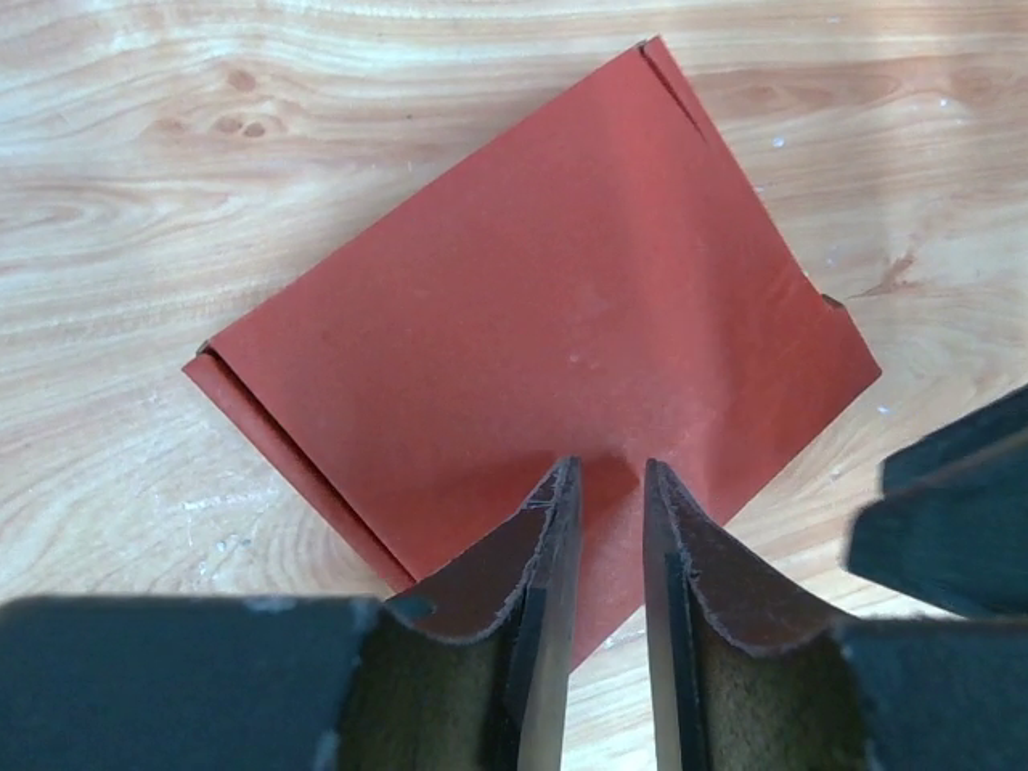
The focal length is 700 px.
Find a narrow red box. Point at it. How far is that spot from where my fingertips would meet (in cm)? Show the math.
Where the fingertips would meet: at (609, 473), depth ≈ 14.9 cm
Narrow red box: at (572, 309), depth ≈ 15.7 cm
Ahead = object depth − fingertip depth = 15.7 − 14.9 = 0.8 cm
Right of the fingertips ≈ -0.8 cm
Down from the fingertips ≈ -3.6 cm
Straight-line distance = √(ahead² + right² + down²) = √(0.8² + (-0.8)² + (-3.6)²) = 3.8 cm
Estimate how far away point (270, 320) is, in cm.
13.9
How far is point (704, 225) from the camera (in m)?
0.168
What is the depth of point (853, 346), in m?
0.180
